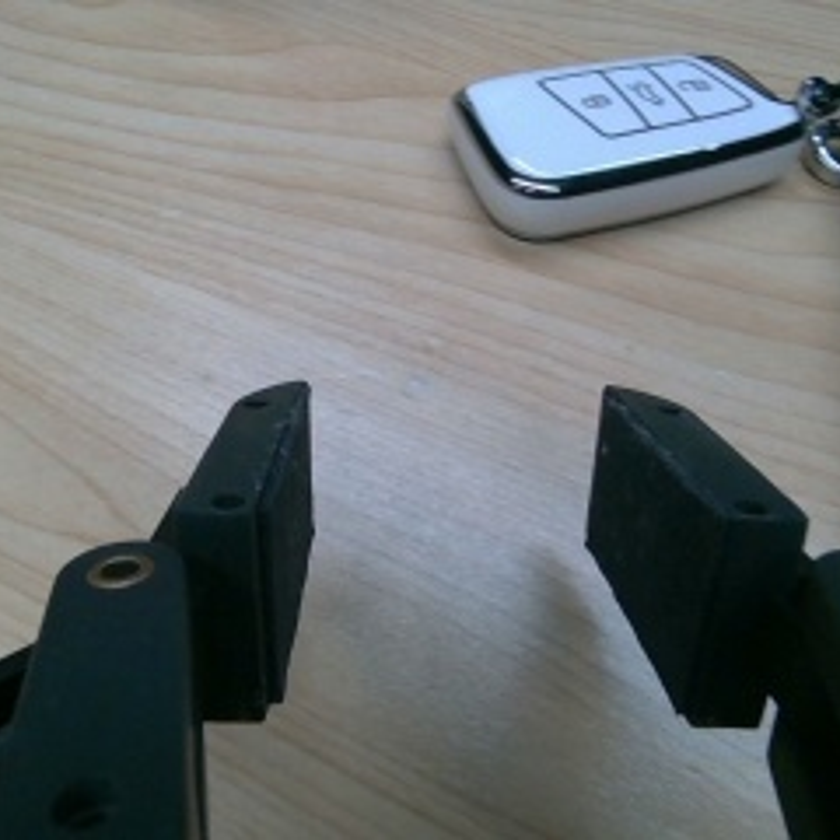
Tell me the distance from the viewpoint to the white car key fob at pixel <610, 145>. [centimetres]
14.6 centimetres
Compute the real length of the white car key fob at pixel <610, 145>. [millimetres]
67 millimetres
